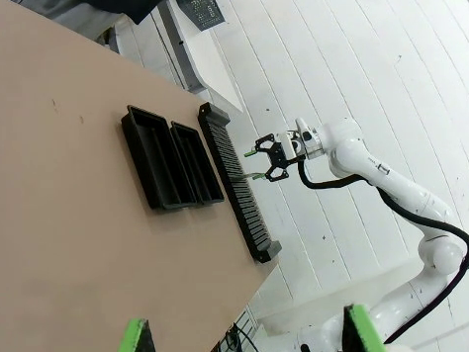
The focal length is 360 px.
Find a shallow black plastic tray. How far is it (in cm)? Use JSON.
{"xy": [194, 156], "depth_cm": 80.9}
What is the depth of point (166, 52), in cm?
229.0
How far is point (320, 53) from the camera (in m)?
2.08
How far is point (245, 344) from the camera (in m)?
1.03
